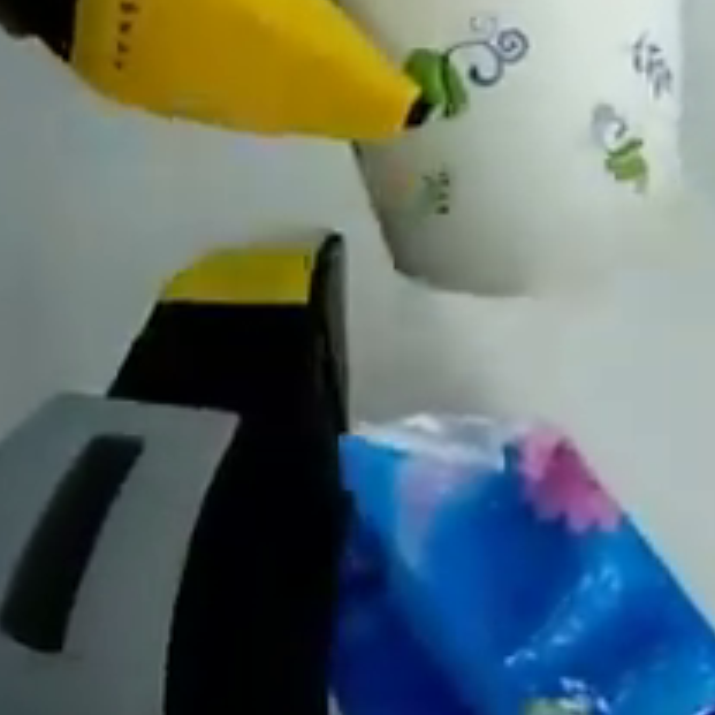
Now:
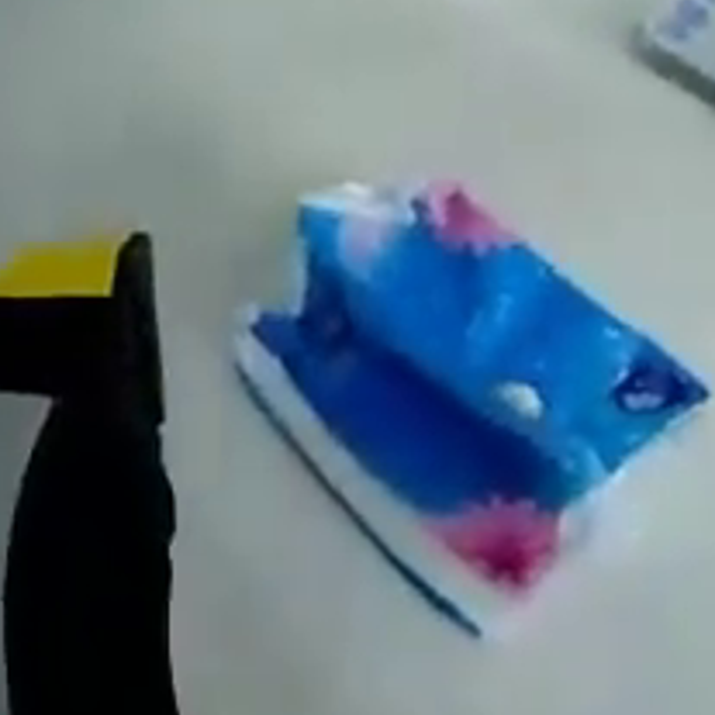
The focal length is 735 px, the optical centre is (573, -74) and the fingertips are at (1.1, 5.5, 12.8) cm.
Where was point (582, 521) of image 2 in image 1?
out of view
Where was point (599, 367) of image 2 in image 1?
[680, 700]
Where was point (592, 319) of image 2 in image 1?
[689, 639]
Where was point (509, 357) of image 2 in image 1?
[573, 670]
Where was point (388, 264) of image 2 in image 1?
[452, 525]
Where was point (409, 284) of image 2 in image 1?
[470, 561]
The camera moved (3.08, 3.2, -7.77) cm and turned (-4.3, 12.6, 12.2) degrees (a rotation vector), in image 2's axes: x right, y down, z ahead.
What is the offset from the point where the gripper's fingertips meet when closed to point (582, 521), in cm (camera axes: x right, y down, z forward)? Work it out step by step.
Same point in image 1: out of view, so can't triangulate
Depth by eye: about 15.5 cm
Right of the camera: about 0.2 cm
Down from the camera: about 16.6 cm
Offset = (right, down, depth) - fingertips = (0.2, 16.6, 15.5) - (1.1, 5.5, 12.8) = (-0.9, 11.1, 2.7) cm
Between the fingers? no
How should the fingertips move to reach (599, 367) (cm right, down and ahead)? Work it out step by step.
Same point in image 1: (680, 700)
Lens distortion: too large to triangulate
Depth by eye: about 19.1 cm
Right of the camera: about 0.8 cm
Down from the camera: about 13.2 cm
Offset = (right, down, depth) - fingertips = (0.8, 13.2, 19.1) - (1.1, 5.5, 12.8) = (-0.3, 7.7, 6.3) cm
Between the fingers? no
